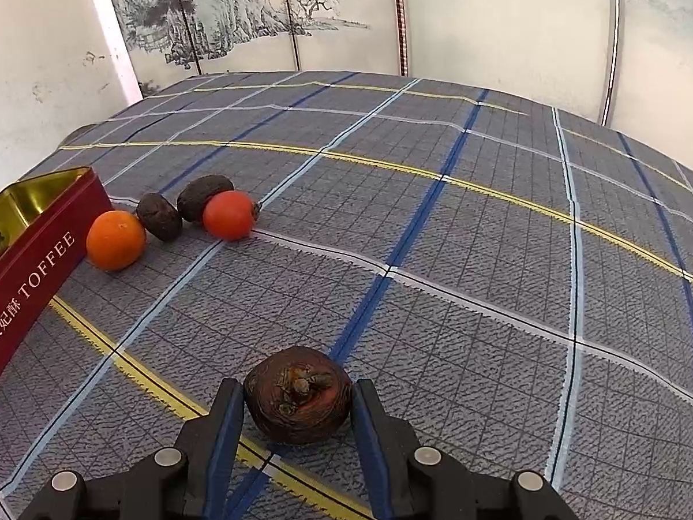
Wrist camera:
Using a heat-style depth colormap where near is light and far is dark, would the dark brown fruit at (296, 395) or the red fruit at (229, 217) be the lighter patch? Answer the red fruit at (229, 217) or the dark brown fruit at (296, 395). the dark brown fruit
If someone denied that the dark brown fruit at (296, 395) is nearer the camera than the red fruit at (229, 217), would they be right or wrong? wrong
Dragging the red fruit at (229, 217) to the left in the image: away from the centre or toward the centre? away from the centre
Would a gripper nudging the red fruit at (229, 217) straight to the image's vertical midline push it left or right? right
